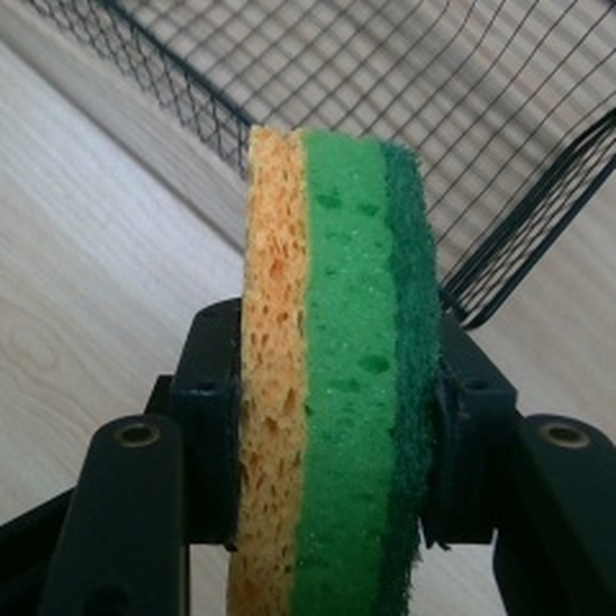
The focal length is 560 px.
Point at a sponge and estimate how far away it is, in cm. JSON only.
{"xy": [342, 291], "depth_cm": 7.8}
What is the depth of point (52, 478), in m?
0.234
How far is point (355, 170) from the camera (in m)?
0.084
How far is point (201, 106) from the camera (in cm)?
27.2
